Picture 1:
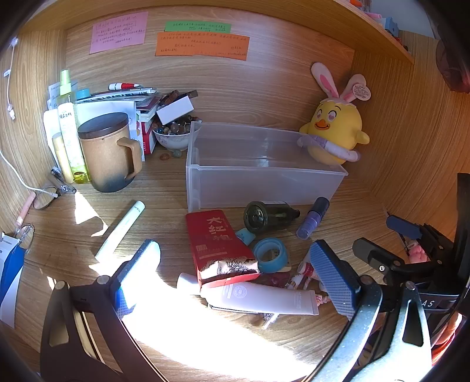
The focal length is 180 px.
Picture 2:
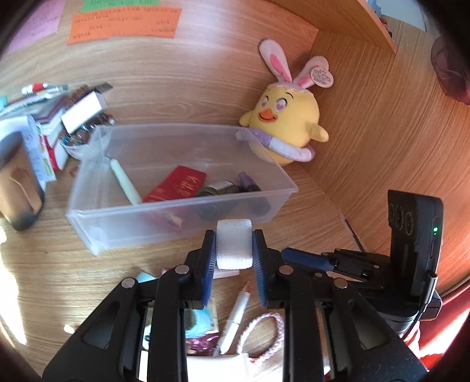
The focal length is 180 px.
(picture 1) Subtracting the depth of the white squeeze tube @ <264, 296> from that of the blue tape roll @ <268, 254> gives 0.05 m.
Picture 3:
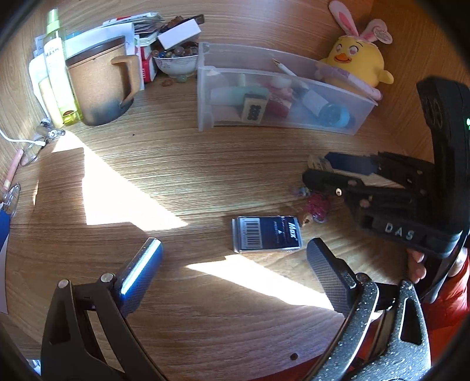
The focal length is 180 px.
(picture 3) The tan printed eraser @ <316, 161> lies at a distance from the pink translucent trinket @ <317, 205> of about 0.05 m.
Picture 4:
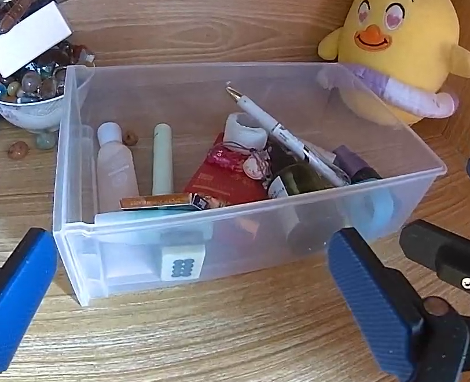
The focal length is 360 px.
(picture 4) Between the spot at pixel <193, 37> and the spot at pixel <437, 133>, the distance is 0.34 m.
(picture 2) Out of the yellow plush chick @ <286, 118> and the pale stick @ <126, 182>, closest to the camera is the pale stick.
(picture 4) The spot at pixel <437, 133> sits 0.42 m from the camera.
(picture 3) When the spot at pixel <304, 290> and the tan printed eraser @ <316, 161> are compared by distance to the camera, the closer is the spot at pixel <304, 290>.
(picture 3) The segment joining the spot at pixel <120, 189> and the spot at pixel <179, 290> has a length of 0.11 m.
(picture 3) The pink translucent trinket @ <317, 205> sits 0.15 m from the camera.
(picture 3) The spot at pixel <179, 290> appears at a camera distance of 0.11 m.
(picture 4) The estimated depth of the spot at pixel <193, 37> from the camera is 0.37 m.
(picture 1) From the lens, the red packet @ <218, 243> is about 0.18 m away.
